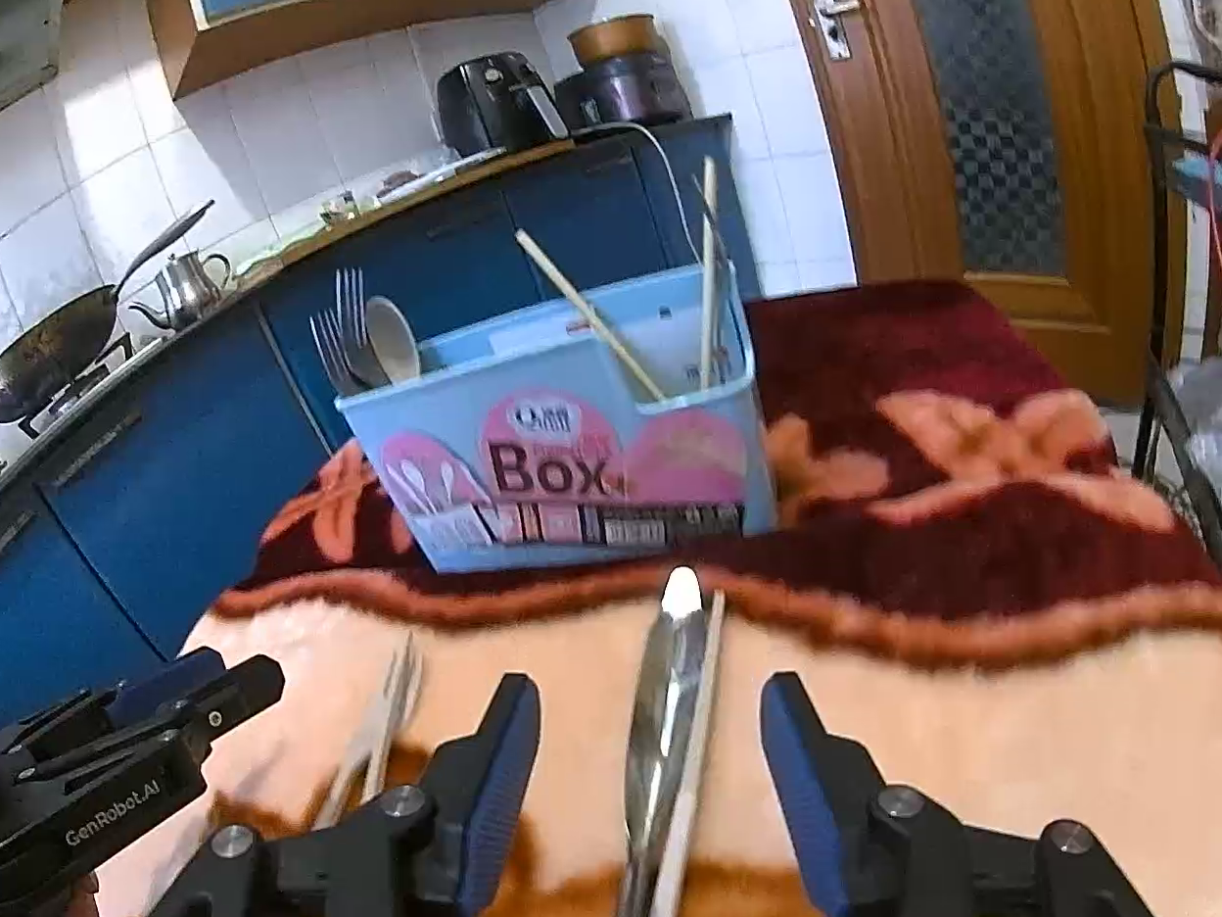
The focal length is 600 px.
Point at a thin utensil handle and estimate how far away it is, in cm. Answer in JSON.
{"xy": [548, 268], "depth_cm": 25.8}
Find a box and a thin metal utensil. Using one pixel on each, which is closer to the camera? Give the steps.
Box: at (522, 450), depth ≈ 24.8 cm
Thin metal utensil: at (674, 649), depth ≈ 21.4 cm
Depths: 21.4 < 24.8
Answer: thin metal utensil
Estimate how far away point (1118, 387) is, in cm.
108.9
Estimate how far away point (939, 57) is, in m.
0.851
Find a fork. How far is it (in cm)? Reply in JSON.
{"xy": [363, 365], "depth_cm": 27.6}
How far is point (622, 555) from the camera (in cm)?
27.7
